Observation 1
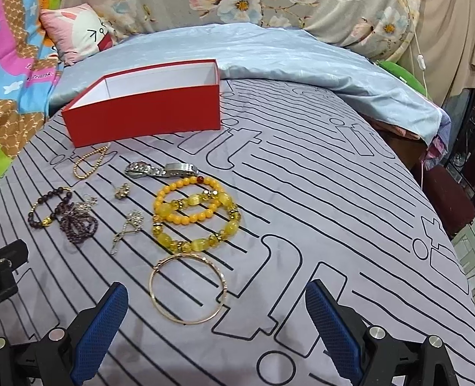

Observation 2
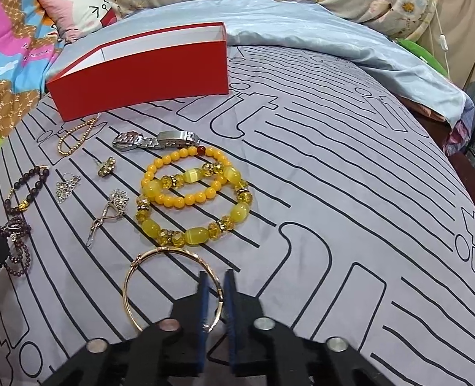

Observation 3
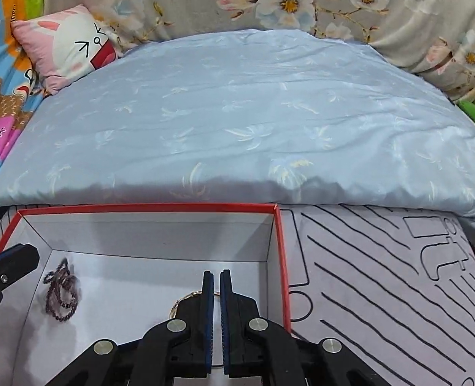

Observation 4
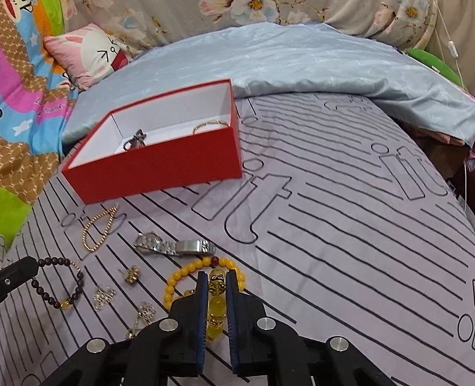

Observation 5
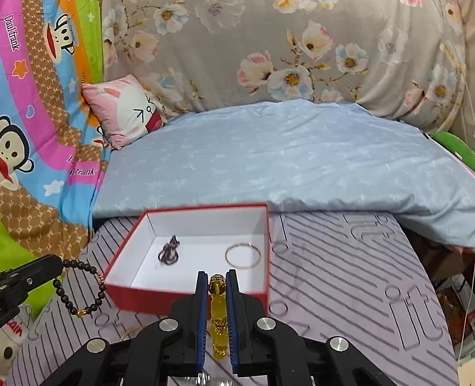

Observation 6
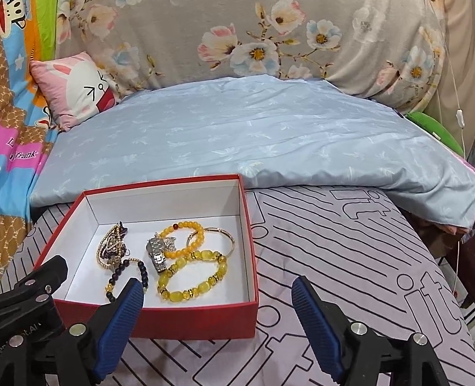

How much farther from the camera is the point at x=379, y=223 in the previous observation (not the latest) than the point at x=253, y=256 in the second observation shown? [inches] 10.8 inches
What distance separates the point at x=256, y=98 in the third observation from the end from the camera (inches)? Approx. 17.1 inches
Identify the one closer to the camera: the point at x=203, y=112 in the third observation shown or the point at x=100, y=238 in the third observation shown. The point at x=100, y=238 in the third observation shown
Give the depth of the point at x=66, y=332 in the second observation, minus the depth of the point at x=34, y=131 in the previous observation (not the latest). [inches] -15.6 inches
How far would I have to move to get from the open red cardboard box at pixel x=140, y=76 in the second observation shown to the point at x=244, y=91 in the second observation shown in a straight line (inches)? Approx. 4.8 inches
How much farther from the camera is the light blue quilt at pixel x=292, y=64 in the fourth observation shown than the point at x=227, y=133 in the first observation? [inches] 6.8 inches
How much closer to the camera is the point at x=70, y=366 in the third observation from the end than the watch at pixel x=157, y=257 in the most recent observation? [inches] 8.4 inches
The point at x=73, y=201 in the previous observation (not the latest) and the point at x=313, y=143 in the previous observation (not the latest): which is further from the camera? The point at x=313, y=143 in the previous observation (not the latest)
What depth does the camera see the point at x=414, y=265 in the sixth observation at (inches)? Approx. 9.3 inches
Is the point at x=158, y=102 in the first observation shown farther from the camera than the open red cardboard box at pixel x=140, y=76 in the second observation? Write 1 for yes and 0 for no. 1
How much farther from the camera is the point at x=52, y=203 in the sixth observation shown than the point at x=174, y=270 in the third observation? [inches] 7.1 inches
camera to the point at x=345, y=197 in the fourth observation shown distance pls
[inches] Approx. 9.0 inches
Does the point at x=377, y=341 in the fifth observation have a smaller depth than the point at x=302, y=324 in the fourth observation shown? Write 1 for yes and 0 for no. 0
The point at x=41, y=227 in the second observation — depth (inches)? Approx. 5.7 inches
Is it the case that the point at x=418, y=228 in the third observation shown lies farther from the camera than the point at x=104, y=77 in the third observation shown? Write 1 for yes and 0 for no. 0
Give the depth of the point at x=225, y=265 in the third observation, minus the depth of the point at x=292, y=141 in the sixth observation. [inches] -11.1 inches
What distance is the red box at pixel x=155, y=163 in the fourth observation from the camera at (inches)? Approx. 9.8 inches
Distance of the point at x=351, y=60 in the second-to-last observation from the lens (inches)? Approx. 35.8 inches
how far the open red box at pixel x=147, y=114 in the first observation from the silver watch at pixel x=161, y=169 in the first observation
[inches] Approx. 3.6 inches
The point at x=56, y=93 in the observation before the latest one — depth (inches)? Approx. 23.4 inches
